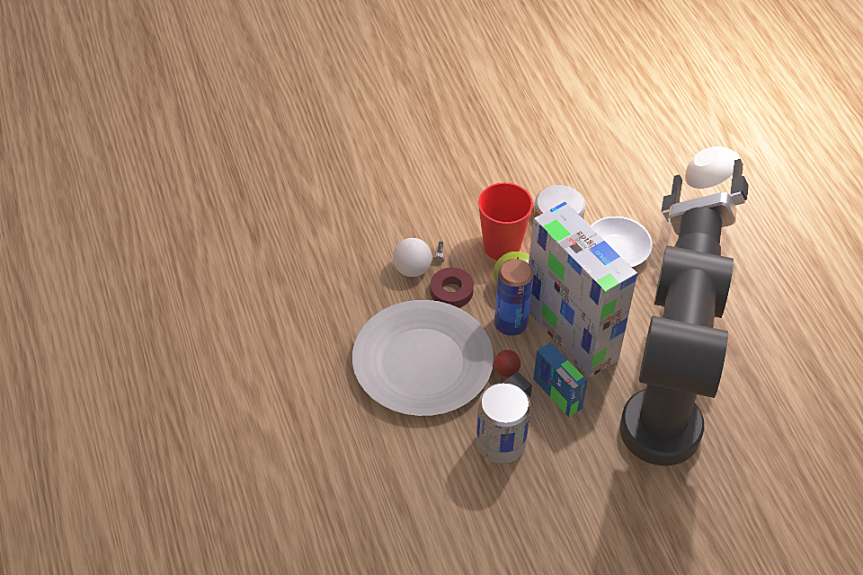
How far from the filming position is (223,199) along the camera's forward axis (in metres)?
2.253

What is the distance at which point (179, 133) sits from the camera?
7.705 ft

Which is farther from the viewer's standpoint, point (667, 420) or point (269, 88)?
point (269, 88)

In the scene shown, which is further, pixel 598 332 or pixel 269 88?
pixel 269 88

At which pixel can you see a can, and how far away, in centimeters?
(502, 422), 185.7 centimeters

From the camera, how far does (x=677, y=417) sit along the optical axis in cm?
188.3

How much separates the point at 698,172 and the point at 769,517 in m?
0.576

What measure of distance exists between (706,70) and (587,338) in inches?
28.98

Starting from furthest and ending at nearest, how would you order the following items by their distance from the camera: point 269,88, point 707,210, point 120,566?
1. point 269,88
2. point 707,210
3. point 120,566

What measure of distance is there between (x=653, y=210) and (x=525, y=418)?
1.812 feet

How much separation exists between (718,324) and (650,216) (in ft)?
0.791

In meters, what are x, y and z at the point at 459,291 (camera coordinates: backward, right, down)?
(-2.114, 0.045, 0.006)

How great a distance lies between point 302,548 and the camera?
6.087 ft

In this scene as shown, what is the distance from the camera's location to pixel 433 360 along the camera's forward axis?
6.723 ft

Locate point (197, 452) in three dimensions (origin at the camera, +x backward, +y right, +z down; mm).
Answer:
(-1949, -344, 242)

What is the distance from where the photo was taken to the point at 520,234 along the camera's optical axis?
2127mm

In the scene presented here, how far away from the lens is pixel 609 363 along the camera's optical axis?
2.046 meters

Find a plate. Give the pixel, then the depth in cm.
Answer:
(422, 358), 205.2 cm

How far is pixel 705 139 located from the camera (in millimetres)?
2354
